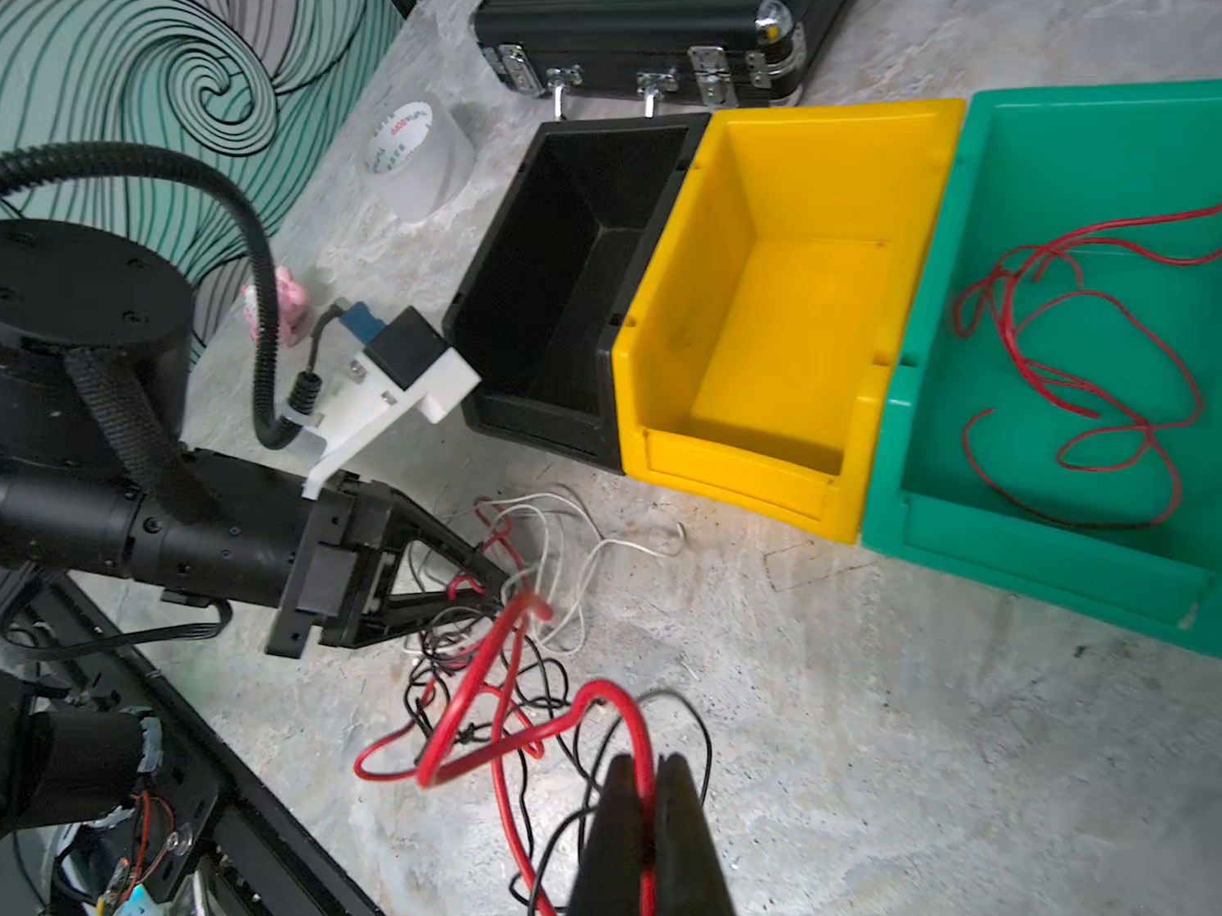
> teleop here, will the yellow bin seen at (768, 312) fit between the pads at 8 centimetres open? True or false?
false
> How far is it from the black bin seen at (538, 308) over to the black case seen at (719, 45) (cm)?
Around 19.2 centimetres, point to point.
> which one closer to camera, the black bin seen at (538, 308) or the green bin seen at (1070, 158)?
The green bin, I think.
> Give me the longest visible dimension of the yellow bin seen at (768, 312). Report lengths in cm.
Approximately 18.0 centimetres.
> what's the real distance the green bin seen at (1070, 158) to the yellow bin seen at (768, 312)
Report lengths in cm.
The distance is about 14.5 centimetres.
